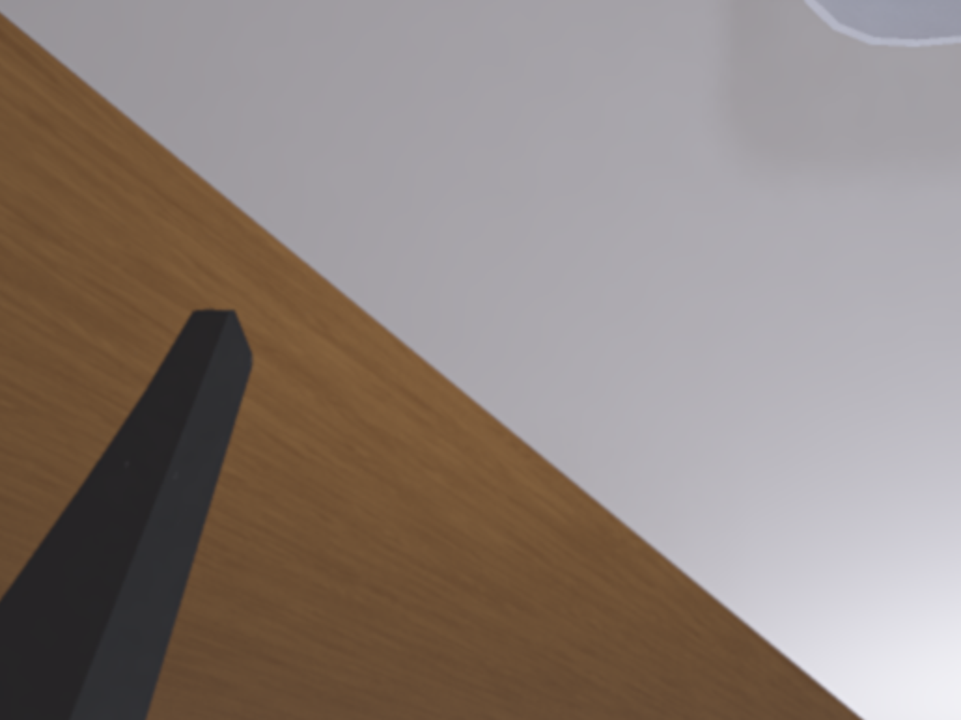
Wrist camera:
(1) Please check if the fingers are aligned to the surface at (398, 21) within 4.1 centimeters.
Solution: Nope.
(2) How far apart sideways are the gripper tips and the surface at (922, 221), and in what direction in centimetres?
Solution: Roughly 14.7 centimeters right.
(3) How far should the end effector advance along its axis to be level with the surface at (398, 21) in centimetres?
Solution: 17.1 centimeters more.
